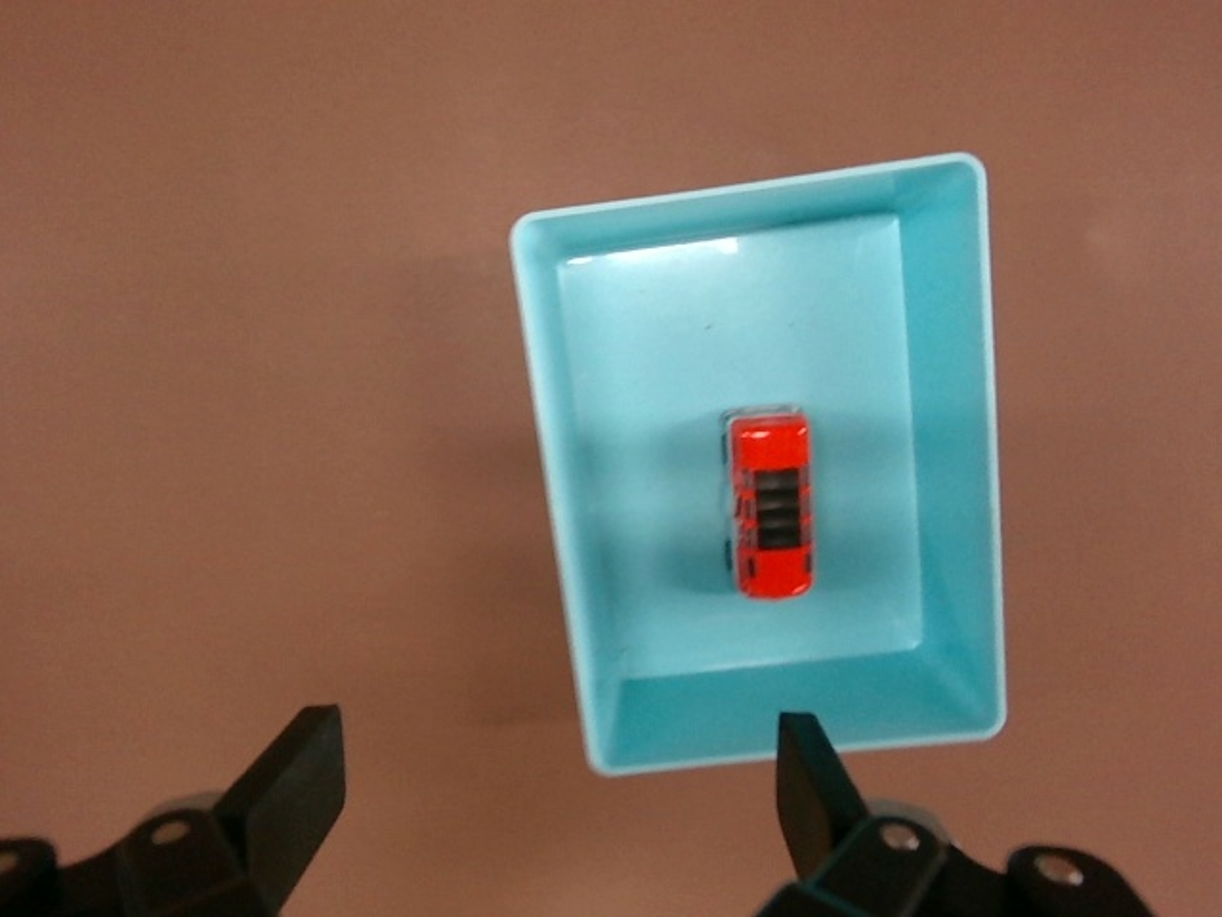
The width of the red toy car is 2 inches.
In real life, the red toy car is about 5 inches long.
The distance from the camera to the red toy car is 17 inches.
